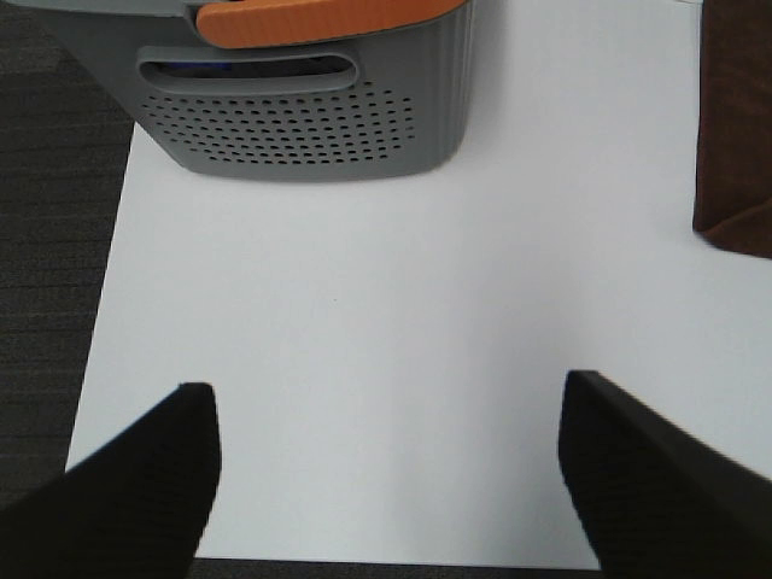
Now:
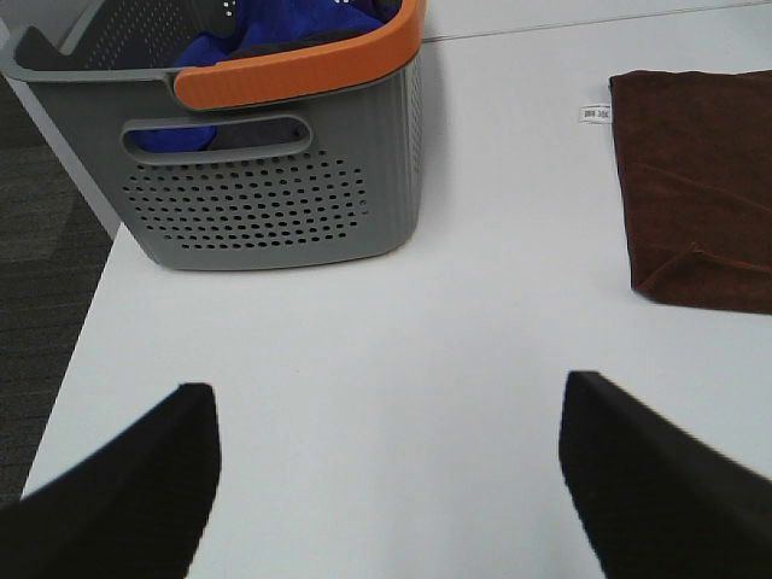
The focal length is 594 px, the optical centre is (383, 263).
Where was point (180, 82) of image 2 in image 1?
[204, 20]
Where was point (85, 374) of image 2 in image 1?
[123, 288]
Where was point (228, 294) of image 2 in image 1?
[261, 207]
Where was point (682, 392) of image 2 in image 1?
[726, 352]
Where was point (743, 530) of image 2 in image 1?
on the gripper
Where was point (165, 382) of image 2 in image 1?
[204, 303]
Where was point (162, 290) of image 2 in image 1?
[191, 196]
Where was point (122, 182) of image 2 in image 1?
[141, 100]
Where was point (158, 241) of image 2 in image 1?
[183, 152]
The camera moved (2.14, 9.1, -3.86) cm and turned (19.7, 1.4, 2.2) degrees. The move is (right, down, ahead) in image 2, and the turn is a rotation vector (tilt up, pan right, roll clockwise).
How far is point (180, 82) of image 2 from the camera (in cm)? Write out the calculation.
Match in image 1: (204, 20)
Lens distortion: small
Without the rotation = (204, 20) rotated by (-19.7, -1.4, -2.2) degrees = (197, 242)
Disparity in y = 242 − 82 = 160 px
Pixels from centre = 242 − 263 = -21 px
Depth = (focal length × move down − pixels from centre × move ahead) ÷ disparity = (594 × 9.1 − (-21) × (-3.86)) ÷ 160 = (5405.4 − 81.06) ÷ 160 = 5324.34 ÷ 160 = 33.3 cm
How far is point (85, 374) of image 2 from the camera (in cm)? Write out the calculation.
Match in image 1: (123, 288)
Lens distortion: small
Without the rotation = (123, 288) rotated by (-19.7, -1.4, -2.2) degrees = (89, 518)
Disparity in y = 518 − 374 = 144 px
Pixels from centre = 518 − 263 = 255 px
Depth = (focal length × move down − pixels from centre × move ahead) ÷ disparity = (594 × 9.1 − 255 × (-3.86)) ÷ 144 = (5405.4 − (-984.3)) ÷ 144 = 6389.7 ÷ 144 = 44.4 cm
